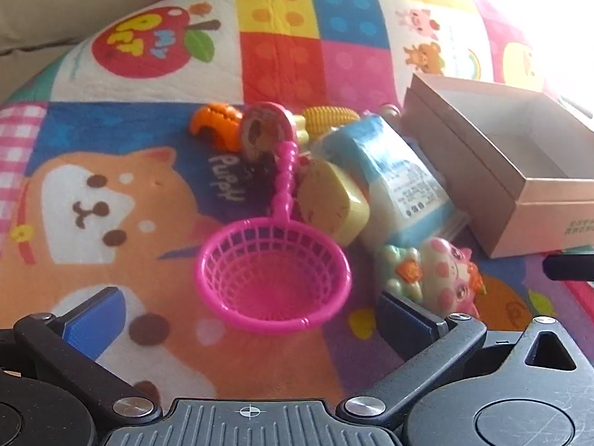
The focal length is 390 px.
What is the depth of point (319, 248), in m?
0.221
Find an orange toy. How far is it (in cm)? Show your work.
Location: (213, 118)
Opposite edges: (212, 145), (223, 103)
Apparent span = sqrt((223 - 212)^2 + (145 - 103)^2) = 43 px
True span ≈ 3.9 cm
Distance = focal length * true span / apparent span = 390 * 3.9 / 43 = 35.4 cm
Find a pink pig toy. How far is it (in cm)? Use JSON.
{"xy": [439, 276], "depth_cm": 19.1}
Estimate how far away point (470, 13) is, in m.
0.509
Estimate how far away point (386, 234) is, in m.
0.230
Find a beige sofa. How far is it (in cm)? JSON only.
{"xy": [0, 8], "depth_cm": 87.0}
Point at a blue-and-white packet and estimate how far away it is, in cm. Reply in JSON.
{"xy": [395, 181], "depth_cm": 24.1}
